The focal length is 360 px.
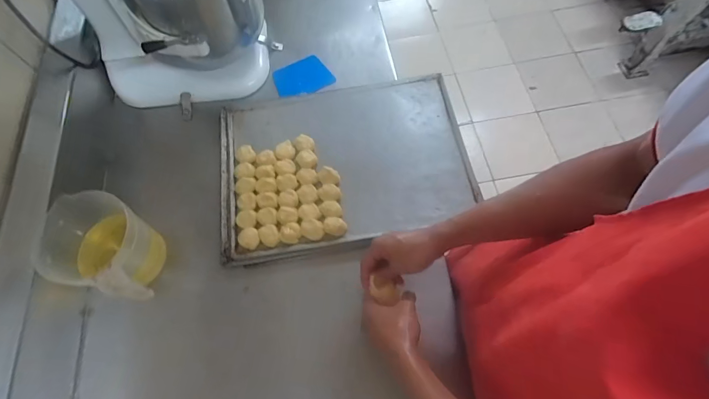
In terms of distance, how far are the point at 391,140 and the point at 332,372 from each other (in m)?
0.431

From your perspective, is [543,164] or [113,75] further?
[543,164]

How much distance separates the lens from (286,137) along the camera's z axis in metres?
0.728

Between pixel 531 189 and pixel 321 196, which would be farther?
pixel 321 196

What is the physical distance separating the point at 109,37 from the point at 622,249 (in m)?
0.877

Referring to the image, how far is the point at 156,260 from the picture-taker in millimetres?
614

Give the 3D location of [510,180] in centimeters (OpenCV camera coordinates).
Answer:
(65.5, -7.9, 156.2)

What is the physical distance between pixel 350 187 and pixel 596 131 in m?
1.478

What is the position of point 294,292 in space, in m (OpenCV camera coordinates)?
(-0.107, 0.165, 0.630)

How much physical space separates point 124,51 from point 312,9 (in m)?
0.431

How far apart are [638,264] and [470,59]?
183.0 centimetres

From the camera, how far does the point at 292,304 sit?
62.0 centimetres

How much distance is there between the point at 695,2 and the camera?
1.423 m

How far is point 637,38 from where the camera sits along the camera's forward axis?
171.9 cm

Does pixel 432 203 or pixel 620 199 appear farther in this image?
pixel 432 203

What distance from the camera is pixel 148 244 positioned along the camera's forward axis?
0.607 metres

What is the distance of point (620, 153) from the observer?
412 millimetres

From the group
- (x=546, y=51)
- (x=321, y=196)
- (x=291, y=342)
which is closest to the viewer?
(x=291, y=342)

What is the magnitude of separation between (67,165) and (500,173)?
1.493m

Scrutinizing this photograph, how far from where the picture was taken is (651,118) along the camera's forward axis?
1656mm

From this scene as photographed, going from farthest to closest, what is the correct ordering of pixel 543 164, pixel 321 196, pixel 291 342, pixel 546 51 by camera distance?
pixel 546 51 → pixel 543 164 → pixel 321 196 → pixel 291 342

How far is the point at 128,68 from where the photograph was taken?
2.397ft

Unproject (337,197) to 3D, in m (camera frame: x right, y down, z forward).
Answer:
(-0.033, -0.004, 0.653)
